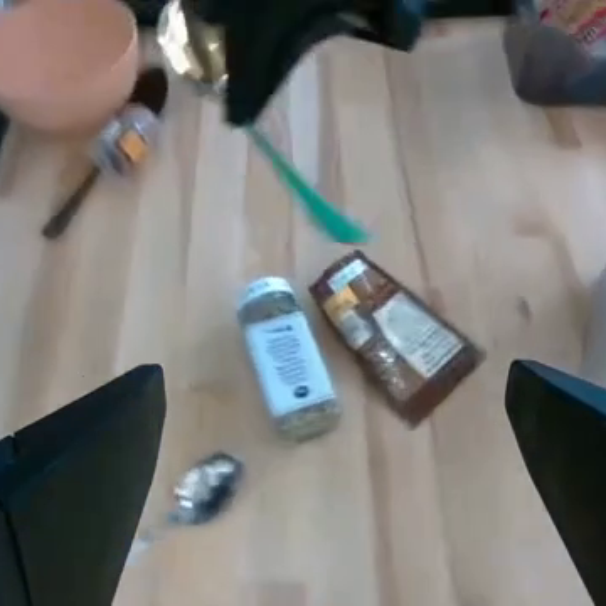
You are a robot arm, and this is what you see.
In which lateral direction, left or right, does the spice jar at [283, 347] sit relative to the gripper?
I'd say left.
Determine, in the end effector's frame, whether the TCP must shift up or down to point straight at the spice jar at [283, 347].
To aim directly at the spice jar at [283, 347], the end effector must shift, in its own frame, down.
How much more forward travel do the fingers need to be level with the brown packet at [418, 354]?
Approximately 25.6 centimetres.
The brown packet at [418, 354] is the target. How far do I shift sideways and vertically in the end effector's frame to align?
Go 7.6 centimetres to the right and 11.9 centimetres down.
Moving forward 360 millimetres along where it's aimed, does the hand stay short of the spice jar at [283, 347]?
no
